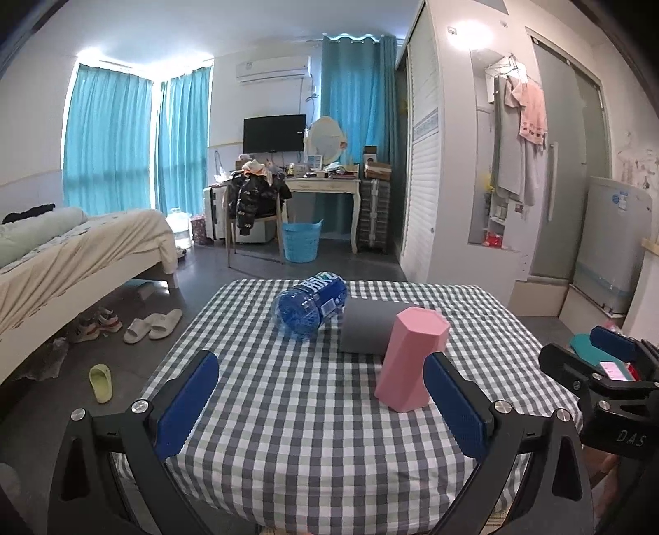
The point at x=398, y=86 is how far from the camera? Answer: 6.5 ft
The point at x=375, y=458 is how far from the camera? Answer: 0.6 ft
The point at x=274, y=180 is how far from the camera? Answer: 5.8 ft
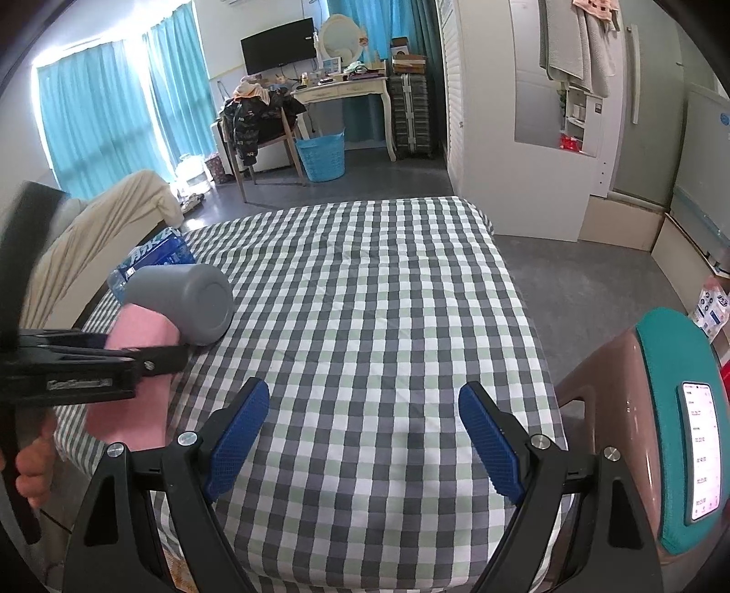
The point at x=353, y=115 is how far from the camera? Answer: 6.9 ft
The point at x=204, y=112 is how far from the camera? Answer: 7.4 ft
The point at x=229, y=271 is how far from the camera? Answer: 1.0 ft
